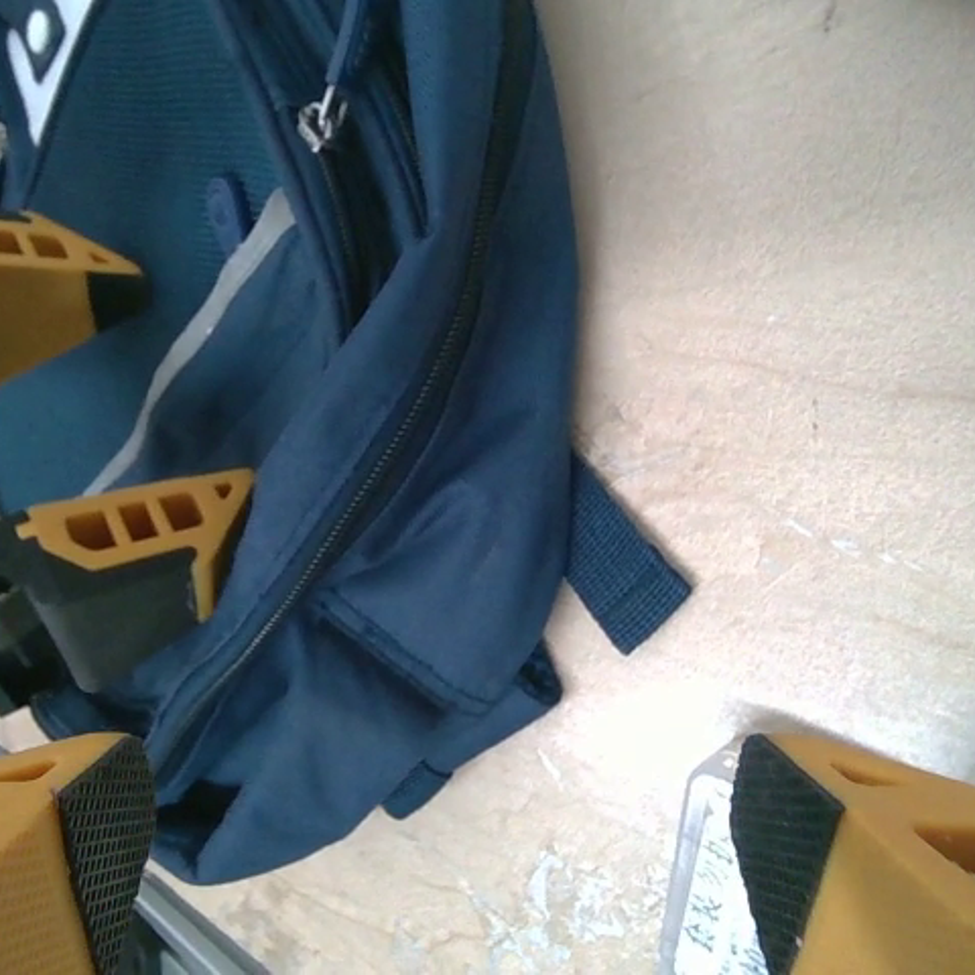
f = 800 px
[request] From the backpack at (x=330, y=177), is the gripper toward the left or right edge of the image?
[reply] right
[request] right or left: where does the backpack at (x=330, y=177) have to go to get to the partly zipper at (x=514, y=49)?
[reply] right
